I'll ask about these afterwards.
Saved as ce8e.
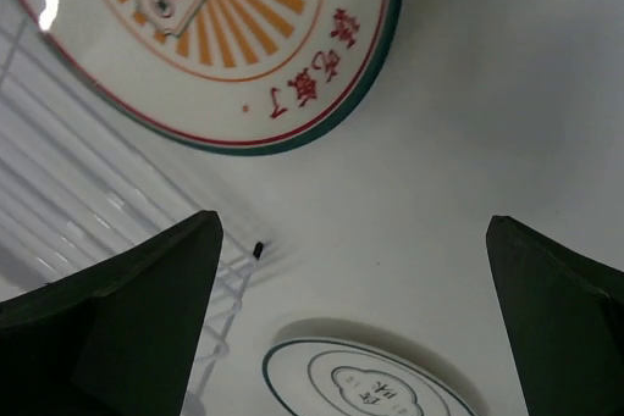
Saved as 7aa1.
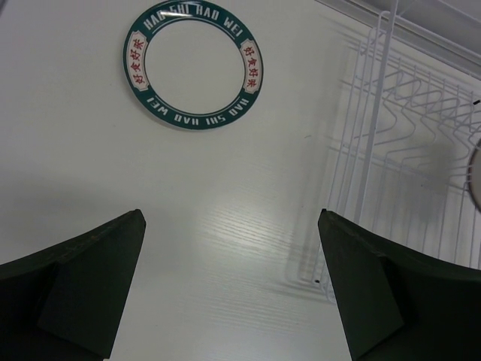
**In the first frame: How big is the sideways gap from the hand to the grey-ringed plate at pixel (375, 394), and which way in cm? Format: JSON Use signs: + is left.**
{"left_cm": -1.6}

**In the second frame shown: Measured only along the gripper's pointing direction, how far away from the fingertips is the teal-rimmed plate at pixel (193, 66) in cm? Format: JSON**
{"result_cm": 28.9}

